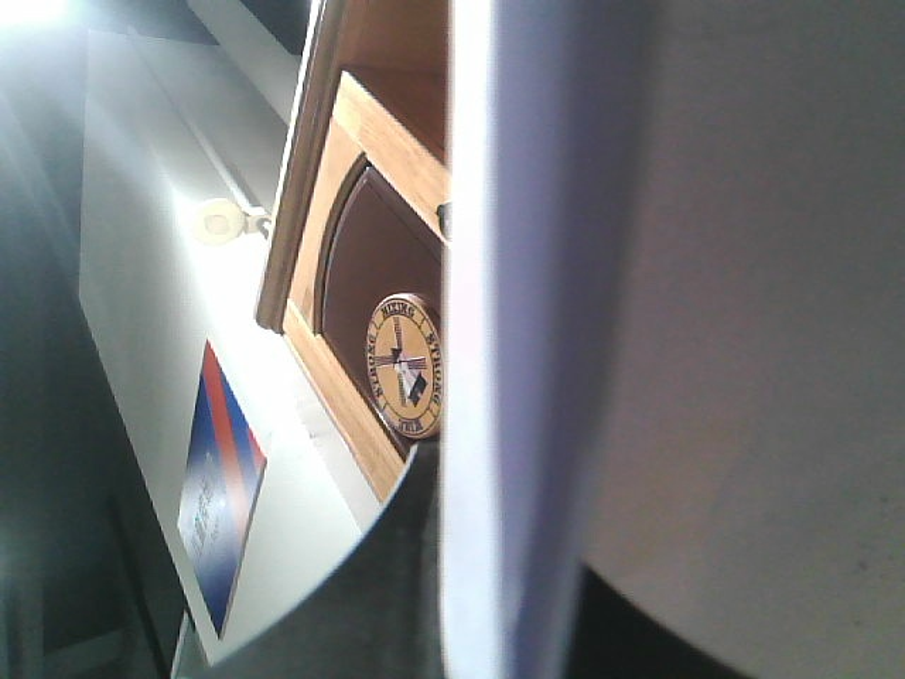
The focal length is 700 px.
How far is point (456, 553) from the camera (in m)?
0.093
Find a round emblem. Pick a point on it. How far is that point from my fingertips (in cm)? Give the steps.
Where the fingertips would meet: pixel (455, 487), depth: about 12.0 cm
Round emblem: pixel (407, 365), depth: about 74.0 cm
Forward = object depth - fingertip depth = 74.0 - 12.0 = 62.0 cm
Right of the fingertips: about -5.0 cm
Down from the fingertips: about 2.6 cm
Straight-line distance = sqrt(forward^2 + right^2 + down^2) = sqrt(62.0^2 + (-5.0)^2 + 2.6^2) = 62.3 cm
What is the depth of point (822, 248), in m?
0.309
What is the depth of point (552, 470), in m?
0.096
